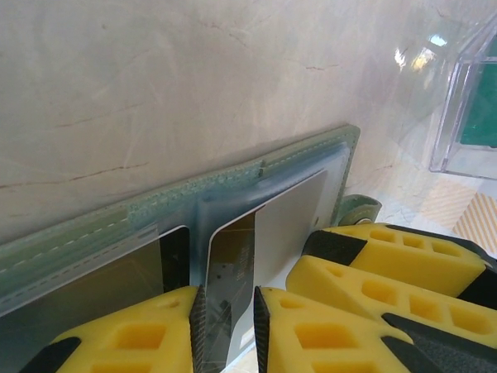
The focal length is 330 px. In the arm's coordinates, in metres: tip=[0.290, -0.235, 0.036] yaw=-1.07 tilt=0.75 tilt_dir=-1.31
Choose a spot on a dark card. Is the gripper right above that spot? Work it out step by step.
Dark card: at (174, 250)
Going straight down, the gripper lands at: (210, 284)
Offset right in the image ≈ -0.008 m
Offset up in the image ≈ 0.019 m
Image right, in the arm's axes = (cos(yaw), sin(yaw)) = (cos(-1.07), sin(-1.07)) = (0.480, -0.877)
Image up, in the arm's axes = (-sin(yaw), cos(yaw)) = (0.877, 0.480)
Move = offset right × image right + offset up × image up = -0.008 × (0.480, -0.877) + 0.019 × (0.877, 0.480) = (0.013, 0.016) m
Goal = tip + move = (0.290, -0.235) + (0.013, 0.016) = (0.303, -0.219) m
Length of the move = √(0.013² + 0.016²) = 0.021 m
Lined up (within 0.02 m)? 0.021 ≥ 0.02, so no
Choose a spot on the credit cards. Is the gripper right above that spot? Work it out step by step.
Credit cards: at (286, 221)
Going straight down, the gripper lands at: (210, 284)
Offset right in the image ≈ 0.038 m
Offset up in the image ≈ 0.002 m
Image right, in the arm's axes = (cos(yaw), sin(yaw)) = (cos(-1.07), sin(-1.07)) = (0.480, -0.877)
Image up, in the arm's axes = (-sin(yaw), cos(yaw)) = (0.877, 0.480)
Move = offset right × image right + offset up × image up = 0.038 × (0.480, -0.877) + 0.002 × (0.877, 0.480) = (0.020, -0.032) m
Goal = tip + move = (0.290, -0.235) + (0.020, -0.032) = (0.310, -0.267) m
Length of the move = √(0.020² + (-0.032)²) = 0.038 m
Lined up (within 0.02 m)? 0.038 ≥ 0.02, so no
